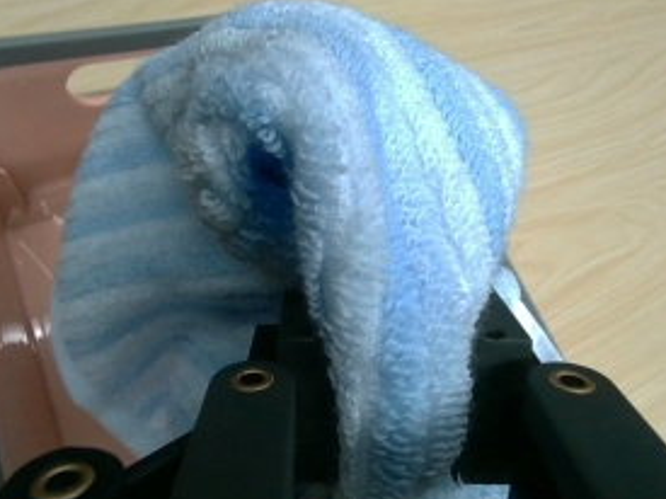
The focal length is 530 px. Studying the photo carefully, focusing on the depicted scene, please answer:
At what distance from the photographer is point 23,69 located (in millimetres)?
213

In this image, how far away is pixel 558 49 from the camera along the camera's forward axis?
0.438 m

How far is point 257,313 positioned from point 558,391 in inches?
2.84

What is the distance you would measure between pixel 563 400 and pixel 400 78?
0.178 feet

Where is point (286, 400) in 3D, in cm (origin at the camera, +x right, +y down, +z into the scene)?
(-0.6, 2.0, 6.9)

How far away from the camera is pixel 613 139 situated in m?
0.410

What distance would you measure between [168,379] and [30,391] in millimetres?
104

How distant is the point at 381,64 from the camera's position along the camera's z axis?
0.085 meters

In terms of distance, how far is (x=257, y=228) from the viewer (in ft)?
0.336

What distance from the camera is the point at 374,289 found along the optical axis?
0.076 metres

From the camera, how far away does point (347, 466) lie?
0.079 metres

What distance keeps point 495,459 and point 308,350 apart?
0.033 metres

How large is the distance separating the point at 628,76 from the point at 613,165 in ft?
0.357

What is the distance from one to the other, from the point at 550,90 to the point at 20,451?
0.412 meters

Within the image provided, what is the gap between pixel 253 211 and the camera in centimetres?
10.0

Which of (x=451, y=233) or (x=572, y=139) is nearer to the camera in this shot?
(x=451, y=233)

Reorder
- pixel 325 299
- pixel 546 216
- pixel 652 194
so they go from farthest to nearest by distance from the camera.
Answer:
pixel 652 194
pixel 546 216
pixel 325 299

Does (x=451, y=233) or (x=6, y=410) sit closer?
(x=451, y=233)

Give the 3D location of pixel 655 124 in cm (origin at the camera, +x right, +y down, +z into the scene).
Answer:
(26.6, -10.3, 43.3)

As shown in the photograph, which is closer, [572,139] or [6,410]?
[6,410]

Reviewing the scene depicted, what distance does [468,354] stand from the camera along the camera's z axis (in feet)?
0.259

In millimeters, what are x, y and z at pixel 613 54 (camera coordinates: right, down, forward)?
(244, -169, 457)

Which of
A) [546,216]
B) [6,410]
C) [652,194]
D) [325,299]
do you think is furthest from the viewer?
[652,194]
